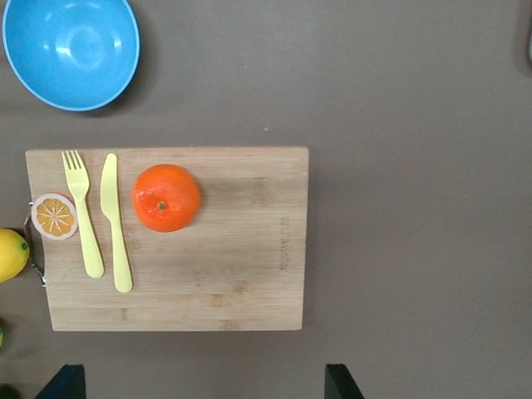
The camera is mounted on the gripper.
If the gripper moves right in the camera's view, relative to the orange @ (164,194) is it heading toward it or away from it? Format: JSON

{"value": "away from it"}

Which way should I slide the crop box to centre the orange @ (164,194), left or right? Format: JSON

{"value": "left"}

